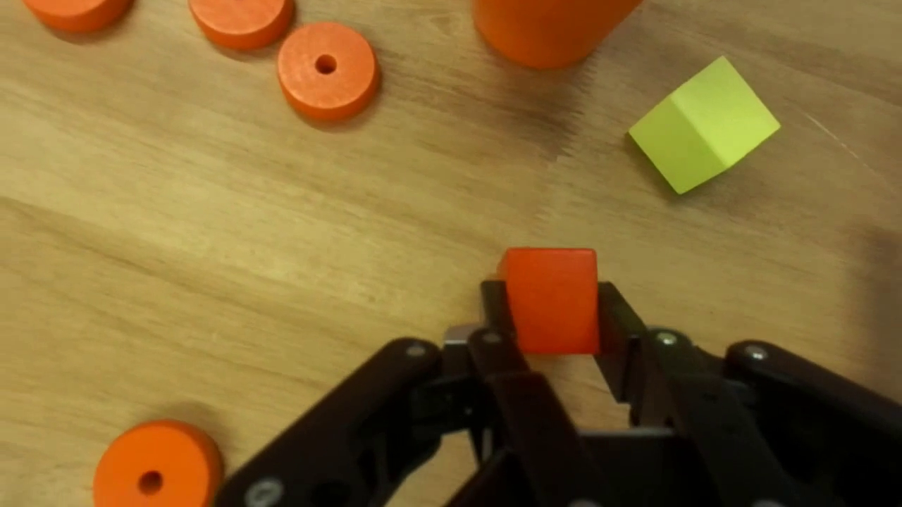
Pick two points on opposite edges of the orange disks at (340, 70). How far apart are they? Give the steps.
Physical span ~ 3.6 cm
Endpoints: (279, 80), (378, 64)
Span in pixels = sqrt((378 - 279)**2 + (80 - 64)**2) = 100 px
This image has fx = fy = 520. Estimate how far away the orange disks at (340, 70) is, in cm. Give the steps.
Distance from the camera = focal length * physical span / span in pixels = 520 * 3.6 / 100 = 18.7 cm
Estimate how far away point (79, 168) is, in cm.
18.5
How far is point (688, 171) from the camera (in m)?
0.198
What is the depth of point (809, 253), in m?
0.213
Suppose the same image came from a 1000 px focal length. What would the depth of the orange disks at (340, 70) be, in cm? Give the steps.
Distance from the camera = focal length * physical span / span in pixels = 1000 * 3.6 / 100 = 36.0 cm
